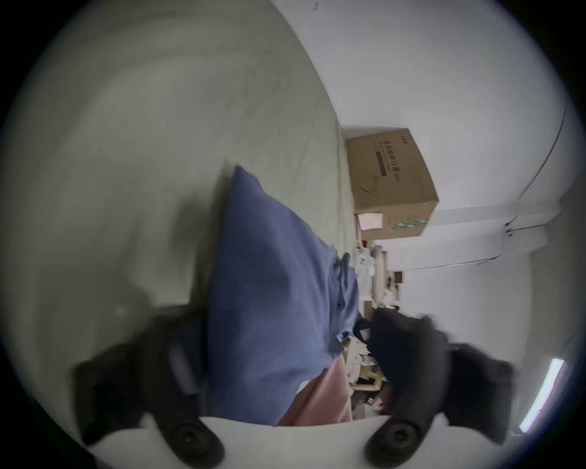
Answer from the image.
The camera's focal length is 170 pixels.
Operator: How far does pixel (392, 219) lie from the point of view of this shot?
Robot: ~93.3 cm
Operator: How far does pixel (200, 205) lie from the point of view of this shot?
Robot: ~8.7 cm
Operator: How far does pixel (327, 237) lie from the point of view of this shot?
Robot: ~31.5 cm
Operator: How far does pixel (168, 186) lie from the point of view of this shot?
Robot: ~6.9 cm
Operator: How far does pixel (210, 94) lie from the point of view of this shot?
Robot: ~8.8 cm
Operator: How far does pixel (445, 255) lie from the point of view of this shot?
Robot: ~214.8 cm
